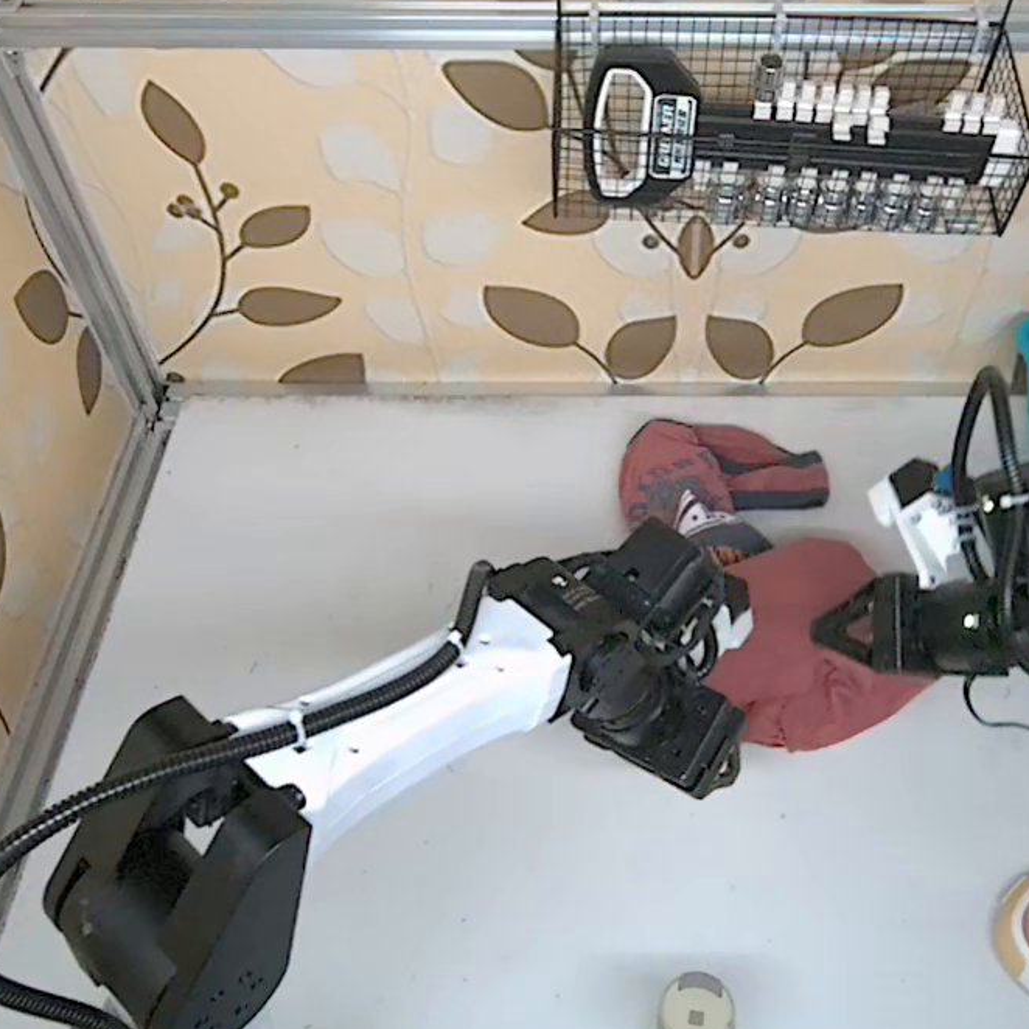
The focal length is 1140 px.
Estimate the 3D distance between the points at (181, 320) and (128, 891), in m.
0.84
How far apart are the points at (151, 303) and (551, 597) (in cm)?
75.7
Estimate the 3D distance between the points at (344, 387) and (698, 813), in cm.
61.6
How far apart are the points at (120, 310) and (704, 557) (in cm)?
77.2
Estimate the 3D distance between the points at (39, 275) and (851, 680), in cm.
83.1
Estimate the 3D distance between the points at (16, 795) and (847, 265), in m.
0.91
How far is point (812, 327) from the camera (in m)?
1.21
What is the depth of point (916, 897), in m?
0.88
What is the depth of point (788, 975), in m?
0.85
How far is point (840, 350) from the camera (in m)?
1.23
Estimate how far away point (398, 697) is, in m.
0.53
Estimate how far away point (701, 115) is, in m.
0.84
